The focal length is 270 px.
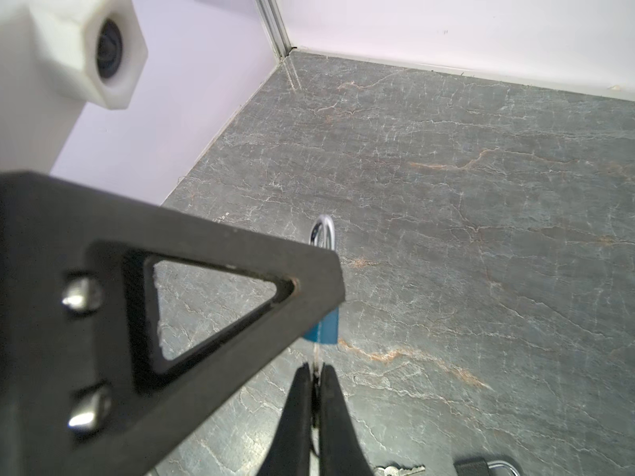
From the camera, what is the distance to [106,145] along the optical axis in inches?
18.16

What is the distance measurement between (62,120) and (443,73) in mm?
547

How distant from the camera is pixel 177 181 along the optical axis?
57.9cm

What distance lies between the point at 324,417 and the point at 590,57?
0.56 m

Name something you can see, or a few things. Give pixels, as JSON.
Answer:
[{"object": "key", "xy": [316, 357]}]

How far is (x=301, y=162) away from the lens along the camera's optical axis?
48.0 cm

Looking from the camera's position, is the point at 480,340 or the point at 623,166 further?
the point at 623,166

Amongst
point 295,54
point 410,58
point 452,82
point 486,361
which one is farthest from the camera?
point 295,54

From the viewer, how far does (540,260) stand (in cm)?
31.1

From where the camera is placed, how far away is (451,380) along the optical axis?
28.8 cm

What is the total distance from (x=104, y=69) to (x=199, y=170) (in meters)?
0.50

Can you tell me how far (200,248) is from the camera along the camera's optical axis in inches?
2.66

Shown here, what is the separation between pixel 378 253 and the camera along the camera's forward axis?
1.206 ft

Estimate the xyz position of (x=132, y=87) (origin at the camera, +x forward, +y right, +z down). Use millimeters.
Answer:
(102, -73, -56)

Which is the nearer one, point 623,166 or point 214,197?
point 623,166

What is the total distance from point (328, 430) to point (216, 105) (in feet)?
2.18

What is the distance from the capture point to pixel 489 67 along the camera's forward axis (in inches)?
17.47

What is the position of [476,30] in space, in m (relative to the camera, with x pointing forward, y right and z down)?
(0.424, 0.256, -0.313)
